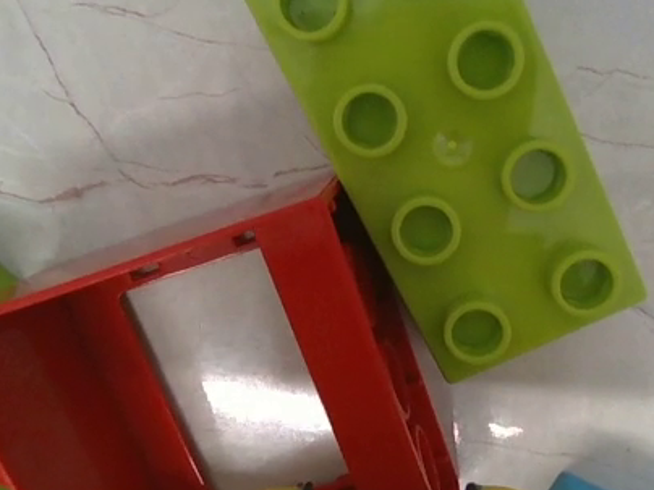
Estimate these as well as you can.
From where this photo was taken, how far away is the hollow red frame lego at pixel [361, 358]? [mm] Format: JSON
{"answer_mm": 79}
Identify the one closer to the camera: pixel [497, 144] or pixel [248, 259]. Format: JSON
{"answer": "pixel [497, 144]"}
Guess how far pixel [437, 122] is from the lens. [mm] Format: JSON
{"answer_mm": 84}
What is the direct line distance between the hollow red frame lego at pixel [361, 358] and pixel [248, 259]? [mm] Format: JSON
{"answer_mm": 40}
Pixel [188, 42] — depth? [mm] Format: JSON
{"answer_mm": 105}
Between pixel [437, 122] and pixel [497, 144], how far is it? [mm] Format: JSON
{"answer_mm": 9}
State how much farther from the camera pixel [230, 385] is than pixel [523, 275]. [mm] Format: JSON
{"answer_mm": 31}
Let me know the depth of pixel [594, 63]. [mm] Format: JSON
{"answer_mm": 97}
